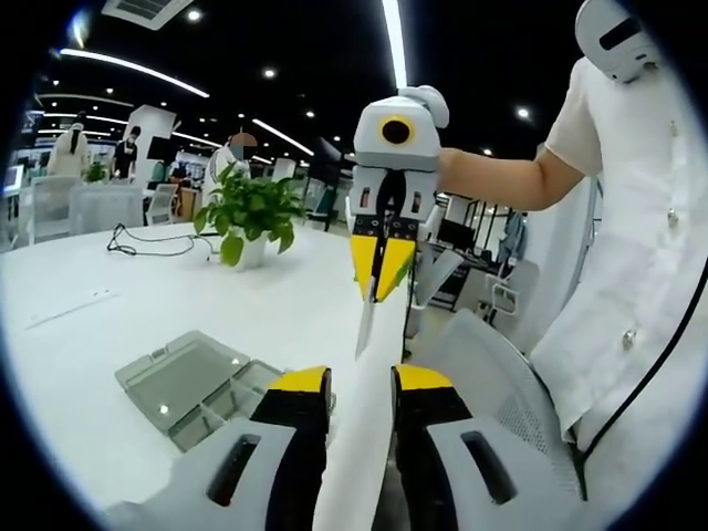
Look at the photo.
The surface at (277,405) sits 7cm from the camera.
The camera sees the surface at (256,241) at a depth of 65cm.
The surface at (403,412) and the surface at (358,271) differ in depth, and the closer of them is the surface at (403,412).
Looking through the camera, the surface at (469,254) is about 312cm away.
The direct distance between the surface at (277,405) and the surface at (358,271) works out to 10cm.
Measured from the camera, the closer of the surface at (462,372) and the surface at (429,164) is the surface at (429,164).
